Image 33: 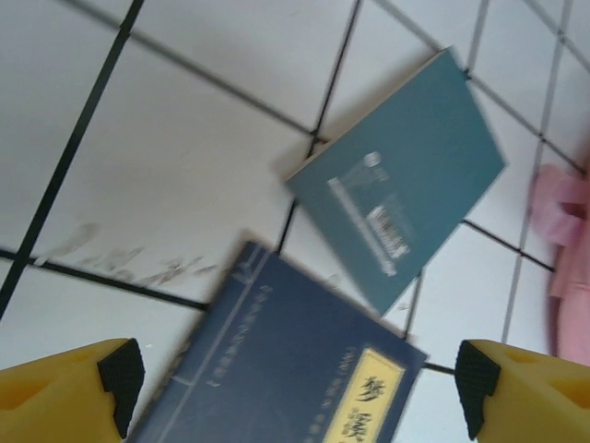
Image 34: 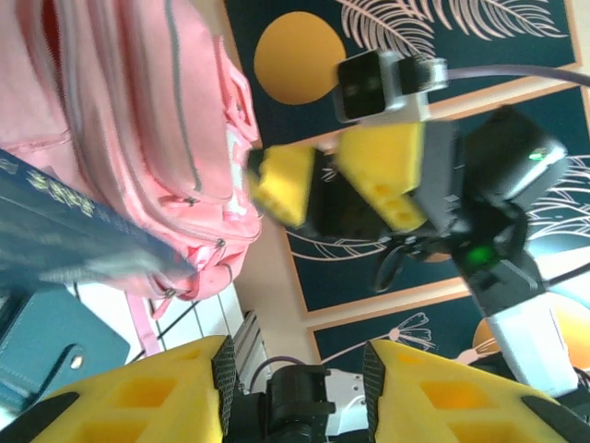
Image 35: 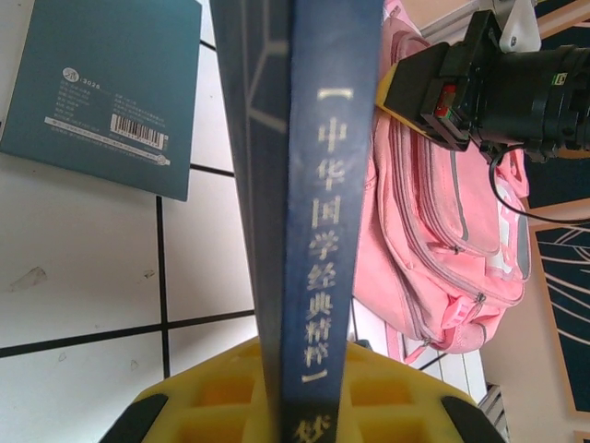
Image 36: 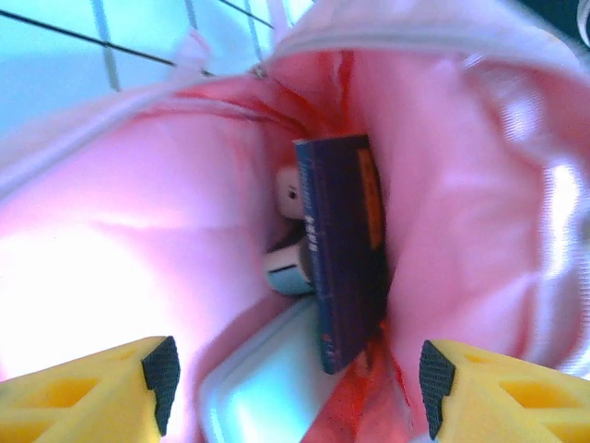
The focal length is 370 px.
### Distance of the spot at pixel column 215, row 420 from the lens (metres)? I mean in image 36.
Its depth is about 0.224 m.

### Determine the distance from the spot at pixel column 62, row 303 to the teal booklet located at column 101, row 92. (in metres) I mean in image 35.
My estimate is 0.109 m.

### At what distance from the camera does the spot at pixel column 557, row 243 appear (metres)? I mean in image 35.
I'd say 0.641 m.

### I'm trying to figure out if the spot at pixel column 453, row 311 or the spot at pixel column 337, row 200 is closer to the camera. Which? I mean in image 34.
It looks like the spot at pixel column 337, row 200 is nearer.

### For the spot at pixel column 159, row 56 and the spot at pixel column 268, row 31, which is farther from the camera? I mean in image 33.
Probably the spot at pixel column 268, row 31.

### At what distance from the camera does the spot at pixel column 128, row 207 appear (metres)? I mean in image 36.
Somewhere near 0.262 m.

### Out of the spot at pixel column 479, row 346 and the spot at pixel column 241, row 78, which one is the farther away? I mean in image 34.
It's the spot at pixel column 479, row 346.

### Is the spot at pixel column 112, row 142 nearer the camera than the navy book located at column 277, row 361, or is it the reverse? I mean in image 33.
The spot at pixel column 112, row 142, by the look of it.

